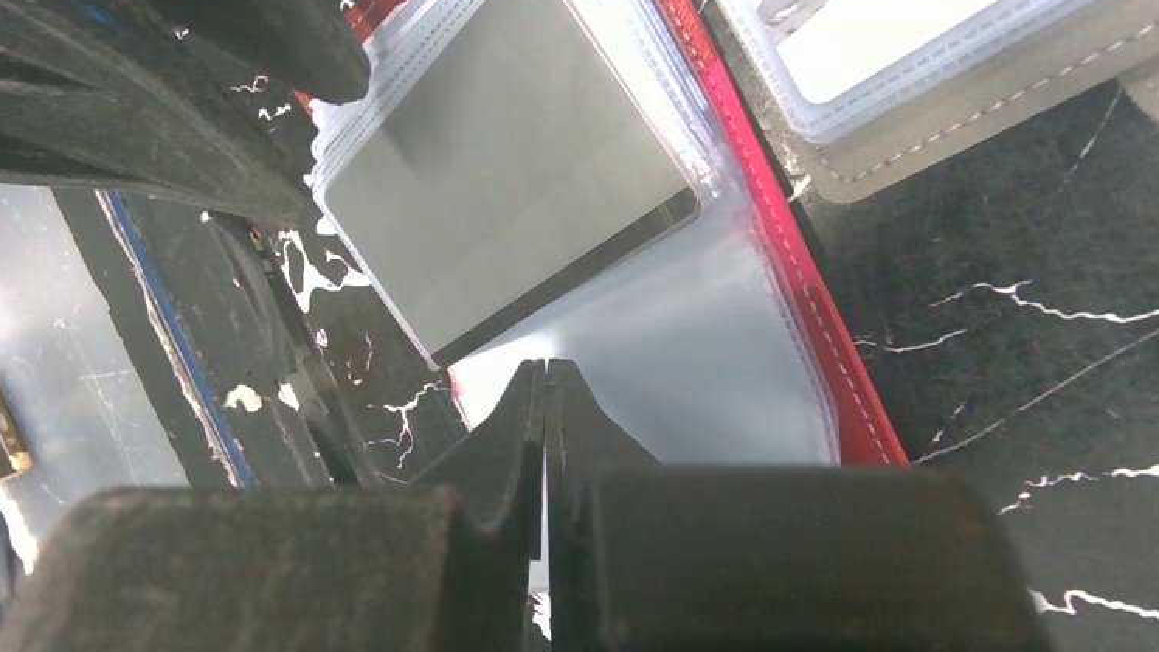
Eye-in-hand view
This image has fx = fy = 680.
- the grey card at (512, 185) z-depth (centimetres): 13.7
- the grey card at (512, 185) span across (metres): 0.054
